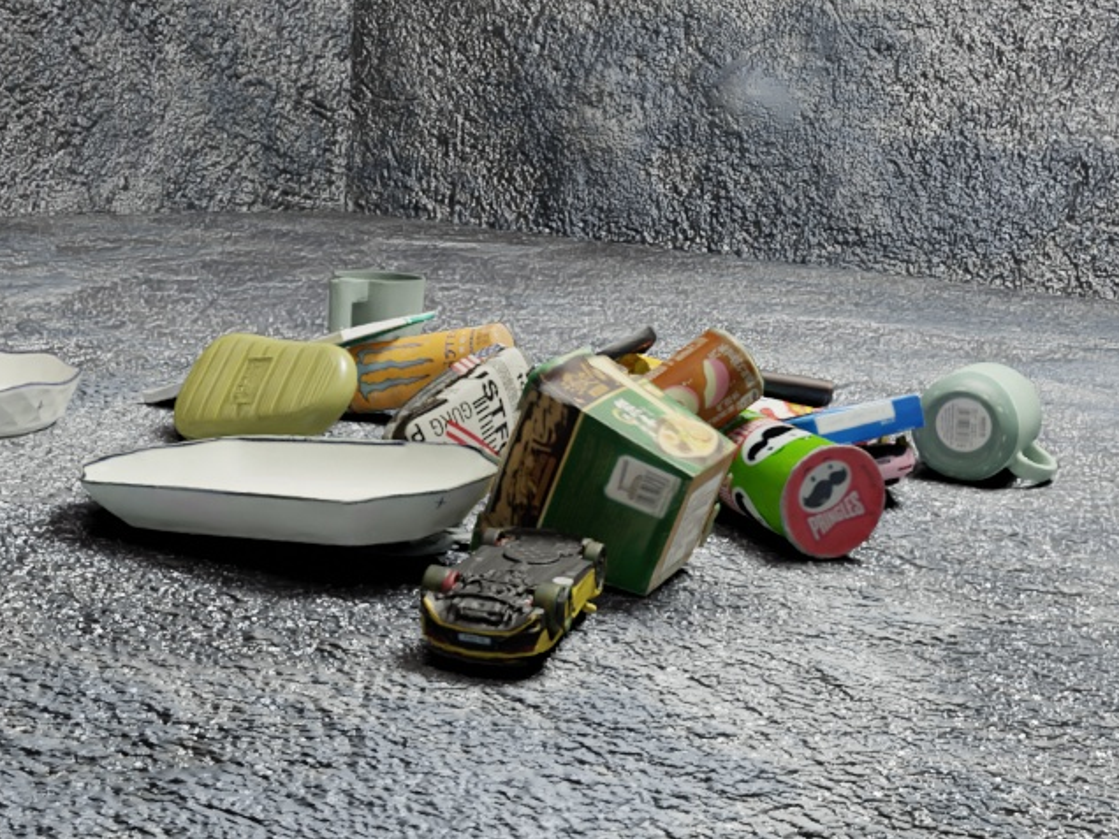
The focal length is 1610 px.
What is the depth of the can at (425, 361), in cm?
132.9
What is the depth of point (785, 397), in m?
1.290
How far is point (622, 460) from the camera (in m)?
0.864
